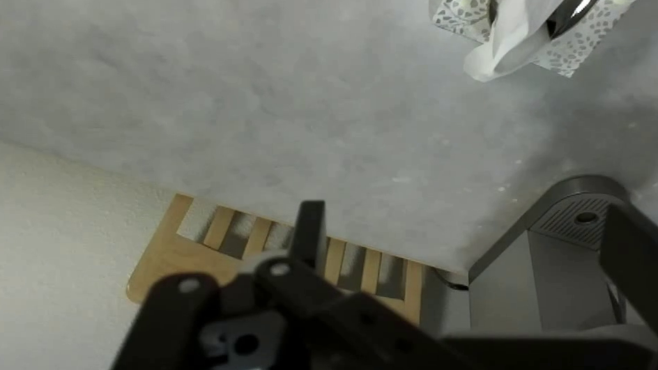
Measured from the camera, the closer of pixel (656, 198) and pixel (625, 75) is pixel (625, 75).
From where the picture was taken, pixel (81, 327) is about 777 millimetres away.
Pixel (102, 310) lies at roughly 796 millimetres from the camera.
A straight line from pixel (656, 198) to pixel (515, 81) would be 269 millimetres long.
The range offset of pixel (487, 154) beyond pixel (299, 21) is 92 millimetres.
